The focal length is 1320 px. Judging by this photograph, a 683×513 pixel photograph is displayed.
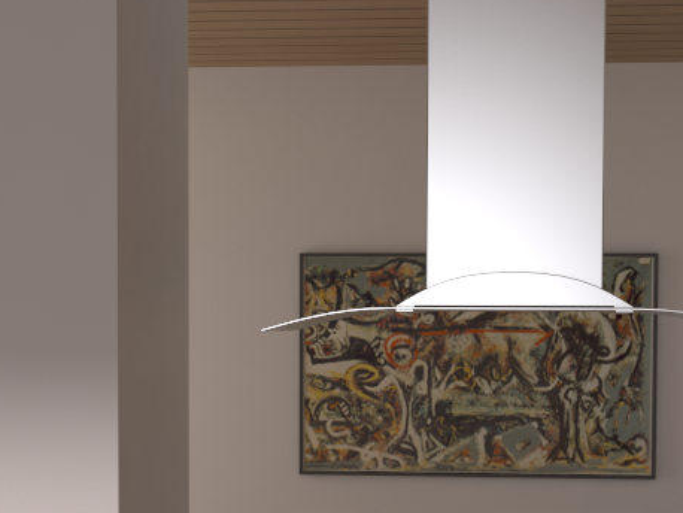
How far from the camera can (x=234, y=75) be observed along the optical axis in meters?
4.88

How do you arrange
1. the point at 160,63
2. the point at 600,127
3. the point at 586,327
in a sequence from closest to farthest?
the point at 600,127 < the point at 160,63 < the point at 586,327

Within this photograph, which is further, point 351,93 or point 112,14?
point 351,93

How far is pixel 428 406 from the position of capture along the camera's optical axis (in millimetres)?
4709

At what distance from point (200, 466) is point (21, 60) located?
311cm

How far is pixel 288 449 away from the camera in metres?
4.78

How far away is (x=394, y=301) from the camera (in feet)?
15.6

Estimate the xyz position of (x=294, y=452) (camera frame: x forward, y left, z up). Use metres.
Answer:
(4.78, 0.17, -0.71)

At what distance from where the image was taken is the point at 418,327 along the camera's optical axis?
4727 millimetres

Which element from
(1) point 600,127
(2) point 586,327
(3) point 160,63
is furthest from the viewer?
(2) point 586,327

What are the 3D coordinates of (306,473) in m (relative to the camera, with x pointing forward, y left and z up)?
(4.75, 0.13, -0.78)

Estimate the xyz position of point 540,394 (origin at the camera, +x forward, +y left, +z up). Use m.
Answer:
(4.66, -0.71, -0.49)

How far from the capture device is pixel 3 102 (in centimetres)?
190

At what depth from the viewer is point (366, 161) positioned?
15.7ft

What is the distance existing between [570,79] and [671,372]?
9.68 ft

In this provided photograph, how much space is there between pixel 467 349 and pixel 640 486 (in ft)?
2.58

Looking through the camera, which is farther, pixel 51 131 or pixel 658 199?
pixel 658 199

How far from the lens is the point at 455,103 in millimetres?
1889

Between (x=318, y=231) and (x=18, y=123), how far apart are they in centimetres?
294

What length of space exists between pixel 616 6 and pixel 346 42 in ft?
3.13

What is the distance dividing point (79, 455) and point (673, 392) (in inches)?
125

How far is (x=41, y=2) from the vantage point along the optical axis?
6.23 feet

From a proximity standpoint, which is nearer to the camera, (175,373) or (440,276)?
(440,276)
